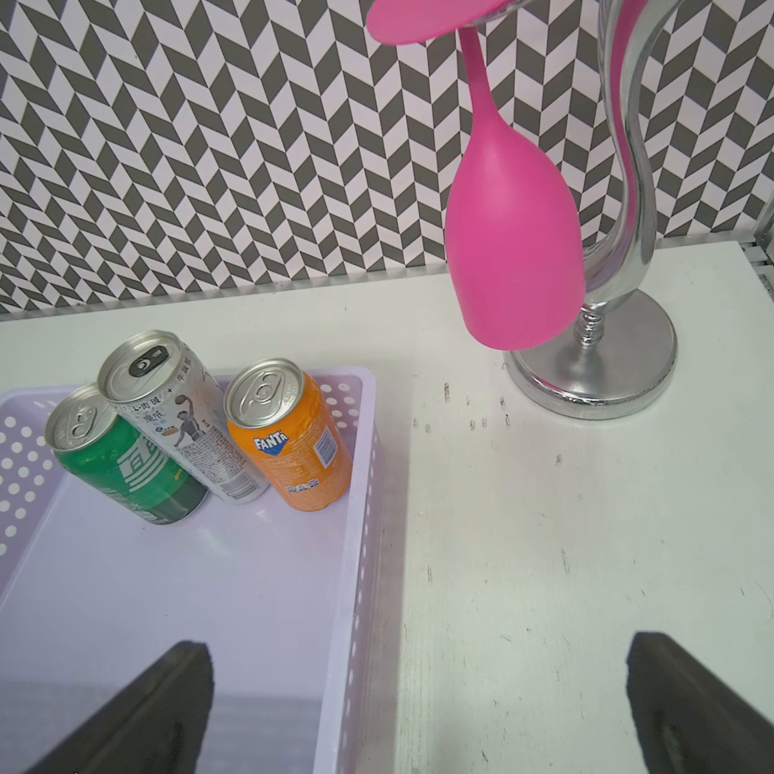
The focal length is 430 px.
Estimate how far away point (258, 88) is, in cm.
39.5
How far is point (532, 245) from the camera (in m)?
0.232
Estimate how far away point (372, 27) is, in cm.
17.6
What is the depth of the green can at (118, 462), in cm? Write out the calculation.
Real span ≈ 12.1 cm
Edge pixels: (57, 405), (179, 519)
Span in pixels = √((179 - 57)² + (519 - 405)²) = 167 px
Depth = focal length × real span / span in pixels = 430 × 12.1 / 167 = 31.2 cm
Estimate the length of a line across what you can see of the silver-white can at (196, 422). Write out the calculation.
Real span ≈ 14.9 cm
Edge pixels: (120, 346), (264, 490)
Span in pixels = √((264 - 120)² + (490 - 346)²) = 204 px
